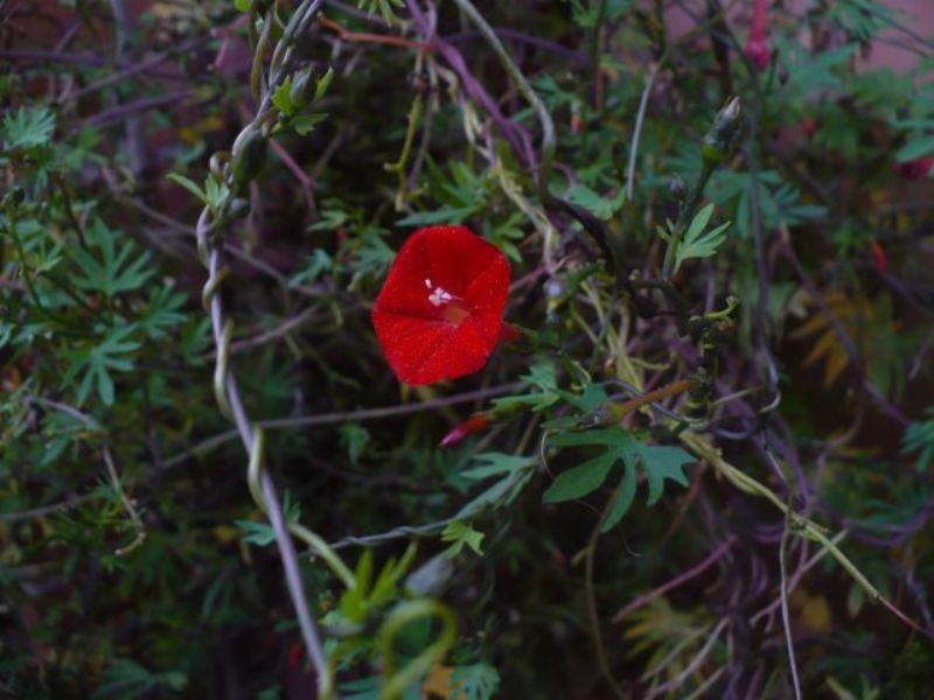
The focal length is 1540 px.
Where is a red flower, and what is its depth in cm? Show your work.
Pixel: (441, 305)
Edges: (413, 384), (468, 229)
Size in the image = sqrt((468 - 413)**2 + (384 - 229)**2) = 164 px
Physical size ~ 3.8 cm
Distance from the camera = focal length * physical size / size in the image = 1540 * 3.8 / 164 = 35.7 cm
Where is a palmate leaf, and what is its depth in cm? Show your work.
Pixel: (608, 460)
Edges: (558, 475), (694, 460)
Size in the image = sqrt((694 - 558)**2 + (475 - 460)**2) = 137 px
Physical size ~ 3.0 cm
Distance from the camera = focal length * physical size / size in the image = 1540 * 3.0 / 137 = 33.7 cm
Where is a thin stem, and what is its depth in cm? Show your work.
Pixel: (676, 580)
Edges: (613, 620), (734, 541)
Size in the image = sqrt((734 - 613)**2 + (620 - 541)**2) = 145 px
Physical size ~ 4.0 cm
Distance from the camera = focal length * physical size / size in the image = 1540 * 4.0 / 145 = 42.5 cm
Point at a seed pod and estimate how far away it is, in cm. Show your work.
Pixel: (723, 133)
Edges: (709, 163), (738, 98)
Size in the image = sqrt((738 - 709)**2 + (163 - 98)**2) = 71 px
Physical size ~ 1.5 cm
Distance from the camera = focal length * physical size / size in the image = 1540 * 1.5 / 71 = 32.5 cm
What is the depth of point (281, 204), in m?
0.54
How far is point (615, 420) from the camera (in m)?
0.34
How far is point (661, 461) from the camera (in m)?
0.34
